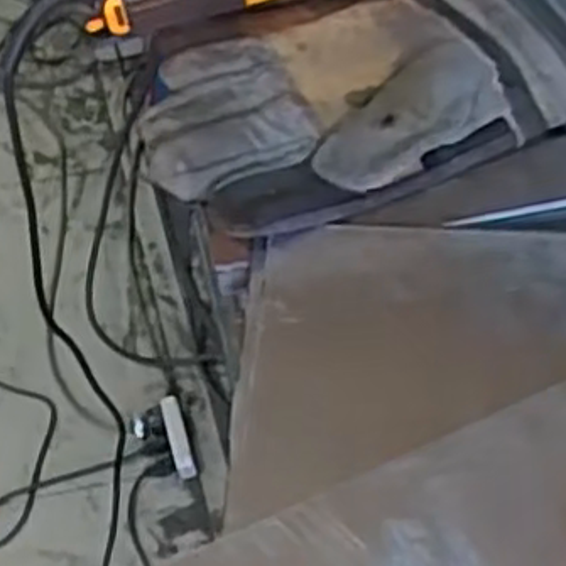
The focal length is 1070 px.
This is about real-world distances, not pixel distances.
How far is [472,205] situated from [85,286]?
1.199 metres

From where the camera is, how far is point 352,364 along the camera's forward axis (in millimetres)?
499

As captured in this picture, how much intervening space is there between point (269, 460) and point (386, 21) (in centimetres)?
29.8

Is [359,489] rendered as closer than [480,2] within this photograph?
Yes

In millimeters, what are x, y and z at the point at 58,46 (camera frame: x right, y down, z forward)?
(-425, -448, 1987)

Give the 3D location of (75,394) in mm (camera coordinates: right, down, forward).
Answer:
(-303, 163, 1543)

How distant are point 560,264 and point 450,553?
0.549 ft

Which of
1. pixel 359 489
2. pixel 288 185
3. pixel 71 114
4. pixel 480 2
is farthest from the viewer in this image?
pixel 71 114

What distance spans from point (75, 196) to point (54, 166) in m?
0.066

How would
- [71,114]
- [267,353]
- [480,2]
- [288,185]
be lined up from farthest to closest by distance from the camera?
[71,114] > [480,2] > [288,185] > [267,353]

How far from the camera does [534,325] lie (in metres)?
0.507

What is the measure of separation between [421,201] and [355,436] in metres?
0.146

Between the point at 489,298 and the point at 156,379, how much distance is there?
1064mm

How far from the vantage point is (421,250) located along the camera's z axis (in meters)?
0.539

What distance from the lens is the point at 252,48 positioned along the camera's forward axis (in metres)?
0.624

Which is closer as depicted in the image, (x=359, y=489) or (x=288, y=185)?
(x=359, y=489)

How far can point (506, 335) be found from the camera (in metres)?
0.503

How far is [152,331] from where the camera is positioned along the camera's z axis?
5.219 ft

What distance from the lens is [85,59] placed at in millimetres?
1980

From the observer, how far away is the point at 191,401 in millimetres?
1513

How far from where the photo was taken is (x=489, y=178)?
57.4cm

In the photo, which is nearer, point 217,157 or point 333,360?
point 333,360

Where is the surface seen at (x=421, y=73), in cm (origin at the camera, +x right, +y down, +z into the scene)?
(7.6, -11.6, 59.3)
